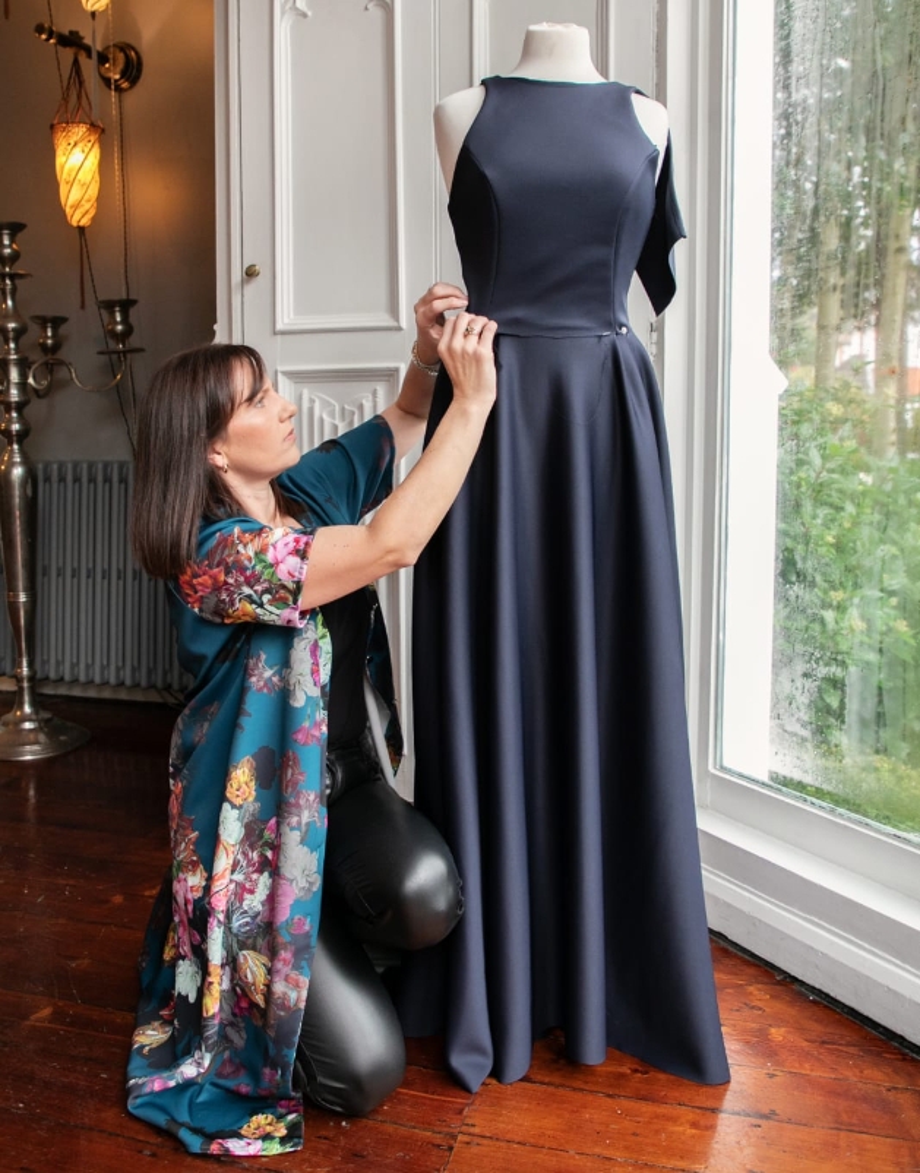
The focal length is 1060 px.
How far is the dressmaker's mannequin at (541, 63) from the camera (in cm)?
151.5
